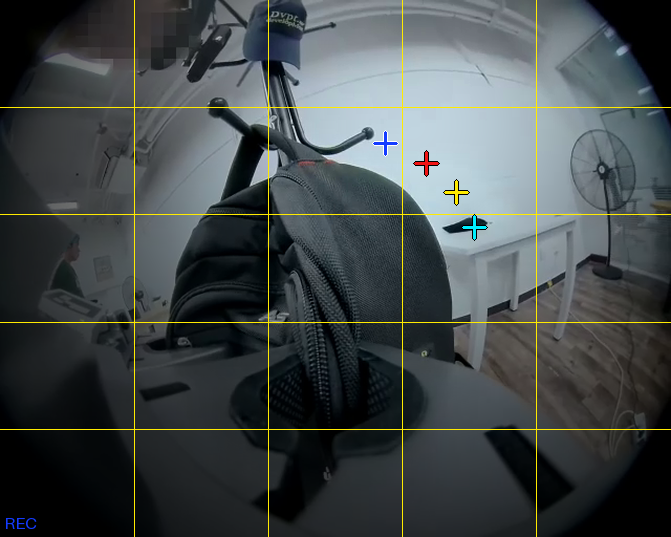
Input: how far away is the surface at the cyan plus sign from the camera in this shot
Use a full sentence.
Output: Measured from the camera, the surface at the cyan plus sign is 30.4 inches away.
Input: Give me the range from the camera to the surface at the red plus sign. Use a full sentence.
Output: In camera coordinates, the surface at the red plus sign has a depth of 34.6 inches.
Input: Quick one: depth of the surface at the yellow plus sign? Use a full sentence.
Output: Relative to the camera, the surface at the yellow plus sign sits at a depth of 34.3 inches.
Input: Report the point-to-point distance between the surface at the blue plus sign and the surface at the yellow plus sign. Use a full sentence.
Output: The surface at the yellow plus sign lies at a distance from the surface at the blue plus sign of about 23.4 inches.
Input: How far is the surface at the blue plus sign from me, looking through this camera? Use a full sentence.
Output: The z-distance from the camera to the surface at the blue plus sign is 35.8 inches.
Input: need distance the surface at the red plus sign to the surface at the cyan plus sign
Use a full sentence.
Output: Going straight from the surface at the red plus sign to the surface at the cyan plus sign covers 20.7 inches.
